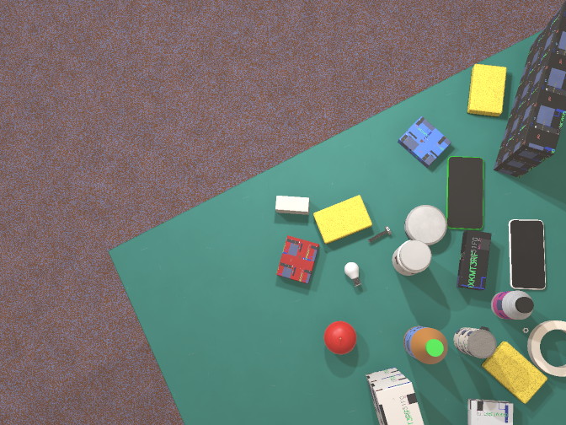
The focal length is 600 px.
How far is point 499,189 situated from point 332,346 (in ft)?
1.614

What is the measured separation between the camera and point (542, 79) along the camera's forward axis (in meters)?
1.114

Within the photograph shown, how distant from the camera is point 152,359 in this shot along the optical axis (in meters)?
1.978

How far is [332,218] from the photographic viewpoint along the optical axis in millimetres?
1276

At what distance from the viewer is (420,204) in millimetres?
1297

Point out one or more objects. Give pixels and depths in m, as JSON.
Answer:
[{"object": "can", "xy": [425, 224], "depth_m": 1.254}, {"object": "bulb", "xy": [353, 272], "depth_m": 1.256}, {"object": "block", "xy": [292, 205], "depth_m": 1.275}]

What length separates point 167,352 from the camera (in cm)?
128.7

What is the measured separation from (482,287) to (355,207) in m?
0.304

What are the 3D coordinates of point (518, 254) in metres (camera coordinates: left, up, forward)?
(-0.492, -0.087, 1.257)

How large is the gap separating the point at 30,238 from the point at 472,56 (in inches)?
65.13

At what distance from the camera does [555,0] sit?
6.789 feet

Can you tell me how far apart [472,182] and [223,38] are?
119.2 cm

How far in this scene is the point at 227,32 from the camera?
7.029 feet

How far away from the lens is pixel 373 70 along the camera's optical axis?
207.9 cm

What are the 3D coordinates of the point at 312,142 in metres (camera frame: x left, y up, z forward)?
(-0.103, 0.238, 2.054)
